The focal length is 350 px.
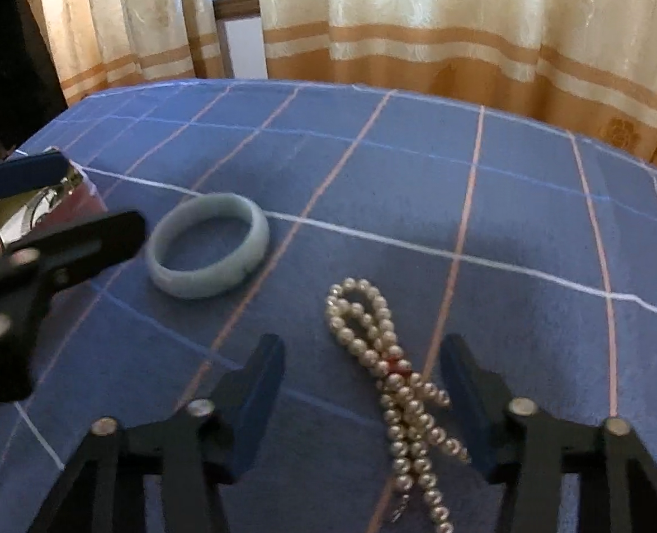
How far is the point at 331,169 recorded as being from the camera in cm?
22.5

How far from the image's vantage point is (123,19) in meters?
0.61

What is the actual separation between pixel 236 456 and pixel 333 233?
13.7 cm

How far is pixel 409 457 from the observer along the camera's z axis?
4.30 inches

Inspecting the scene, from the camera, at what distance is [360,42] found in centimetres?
53.1

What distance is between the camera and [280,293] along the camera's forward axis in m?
0.16

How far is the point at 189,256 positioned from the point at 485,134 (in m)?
0.24

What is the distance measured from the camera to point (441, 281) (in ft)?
0.52

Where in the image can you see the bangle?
[251, 231]

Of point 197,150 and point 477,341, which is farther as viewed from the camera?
point 197,150

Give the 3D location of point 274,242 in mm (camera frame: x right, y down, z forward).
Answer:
(-30, -13, 187)

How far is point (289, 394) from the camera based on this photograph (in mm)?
131

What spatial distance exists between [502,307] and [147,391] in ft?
0.55

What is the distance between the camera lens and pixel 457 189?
0.666 ft

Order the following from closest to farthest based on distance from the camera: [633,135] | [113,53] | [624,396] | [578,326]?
[624,396] → [578,326] → [633,135] → [113,53]

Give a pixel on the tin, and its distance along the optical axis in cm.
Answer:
[83,197], 16.9 cm

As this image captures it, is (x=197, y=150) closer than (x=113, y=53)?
Yes

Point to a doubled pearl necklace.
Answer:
[407,409]

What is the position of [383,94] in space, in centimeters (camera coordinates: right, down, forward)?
(5.1, -16.5, 29.6)

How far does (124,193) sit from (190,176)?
0.06 meters
